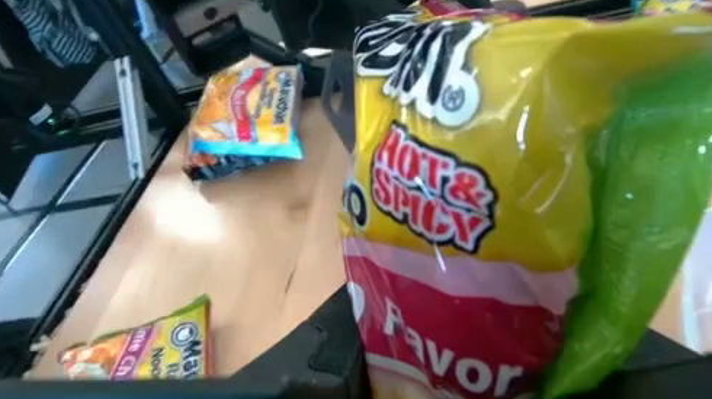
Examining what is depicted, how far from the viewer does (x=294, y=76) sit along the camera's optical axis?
54.7cm

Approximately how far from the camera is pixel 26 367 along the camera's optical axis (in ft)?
1.37

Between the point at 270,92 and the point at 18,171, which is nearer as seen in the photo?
the point at 270,92

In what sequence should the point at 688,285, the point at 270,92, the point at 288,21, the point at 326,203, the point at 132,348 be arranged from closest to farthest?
1. the point at 288,21
2. the point at 688,285
3. the point at 132,348
4. the point at 326,203
5. the point at 270,92

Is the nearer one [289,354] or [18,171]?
[289,354]

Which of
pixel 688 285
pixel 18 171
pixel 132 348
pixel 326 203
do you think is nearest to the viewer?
pixel 688 285

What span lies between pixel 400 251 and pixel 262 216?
0.41m

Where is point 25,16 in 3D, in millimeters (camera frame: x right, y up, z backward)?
(-1479, 821, -2211)

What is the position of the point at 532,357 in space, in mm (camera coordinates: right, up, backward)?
(24, -21, -62)

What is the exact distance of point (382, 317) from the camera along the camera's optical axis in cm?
6.8

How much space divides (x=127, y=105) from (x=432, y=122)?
618mm

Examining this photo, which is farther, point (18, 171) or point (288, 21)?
point (18, 171)

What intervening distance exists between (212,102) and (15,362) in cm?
29.8

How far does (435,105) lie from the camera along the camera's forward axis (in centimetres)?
6.2

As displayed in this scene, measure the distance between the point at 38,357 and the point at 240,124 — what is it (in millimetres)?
275

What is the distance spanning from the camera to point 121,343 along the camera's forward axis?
1.158 feet

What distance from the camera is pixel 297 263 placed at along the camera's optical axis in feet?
1.33

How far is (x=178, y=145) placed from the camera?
24.68 inches

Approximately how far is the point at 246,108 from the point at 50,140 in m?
0.40

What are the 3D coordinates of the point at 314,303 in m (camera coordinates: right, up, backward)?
(-0.031, -0.081, -0.368)

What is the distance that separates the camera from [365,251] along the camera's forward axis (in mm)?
70

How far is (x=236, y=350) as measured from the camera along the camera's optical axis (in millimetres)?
359

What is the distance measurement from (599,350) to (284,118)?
0.47 meters
